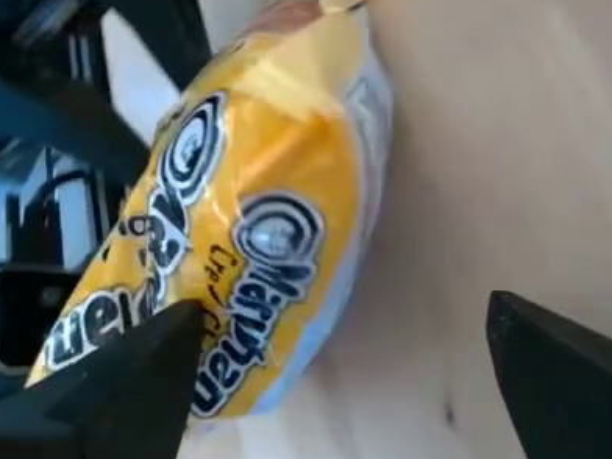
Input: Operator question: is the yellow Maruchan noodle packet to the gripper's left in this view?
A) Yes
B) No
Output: A
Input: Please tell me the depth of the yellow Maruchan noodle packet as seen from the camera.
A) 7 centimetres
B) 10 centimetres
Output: B
